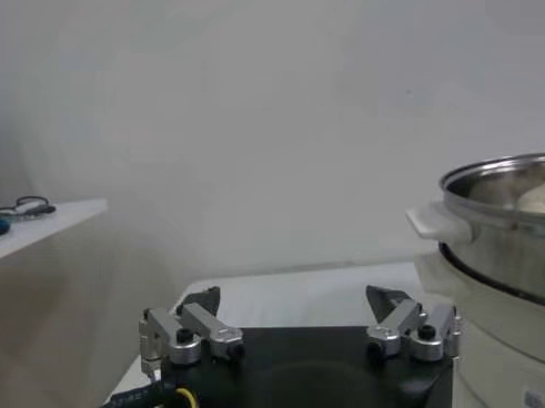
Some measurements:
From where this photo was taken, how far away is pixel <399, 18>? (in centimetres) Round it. It's 63 cm away.
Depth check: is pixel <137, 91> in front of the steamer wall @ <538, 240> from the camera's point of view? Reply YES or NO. NO
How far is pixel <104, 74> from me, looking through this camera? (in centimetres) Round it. The camera is 72 cm from pixel <104, 74>.
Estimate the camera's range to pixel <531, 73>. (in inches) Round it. Its depth is about 25 in.
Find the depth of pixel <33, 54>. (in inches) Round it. It's 29 in away.
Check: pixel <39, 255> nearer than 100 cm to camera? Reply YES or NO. YES
